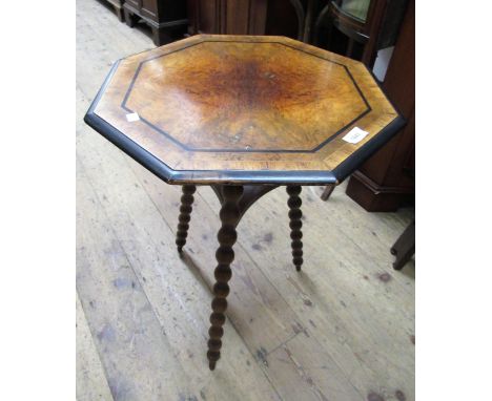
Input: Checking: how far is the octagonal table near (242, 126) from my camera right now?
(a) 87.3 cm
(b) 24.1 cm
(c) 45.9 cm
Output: a
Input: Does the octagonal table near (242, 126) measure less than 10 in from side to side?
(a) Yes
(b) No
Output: b
